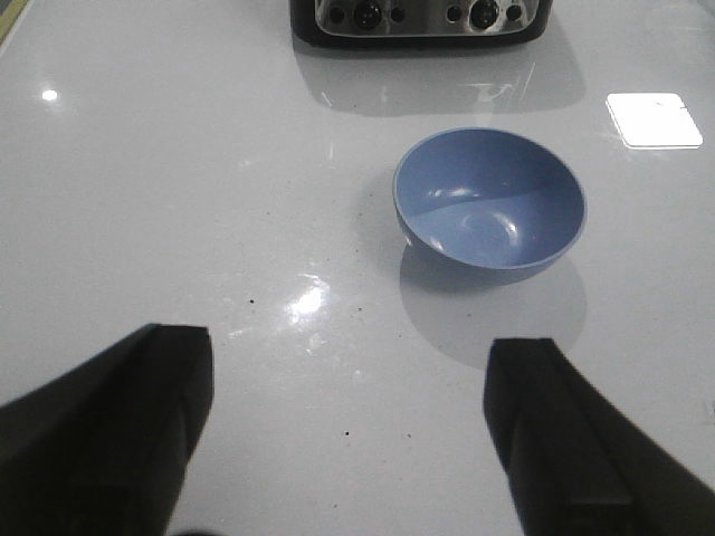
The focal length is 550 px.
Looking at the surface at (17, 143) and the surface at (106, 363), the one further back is the surface at (17, 143).
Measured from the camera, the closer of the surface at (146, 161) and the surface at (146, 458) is the surface at (146, 458).
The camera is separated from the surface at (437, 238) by 0.427 m.
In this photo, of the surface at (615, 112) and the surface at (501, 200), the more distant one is the surface at (615, 112).
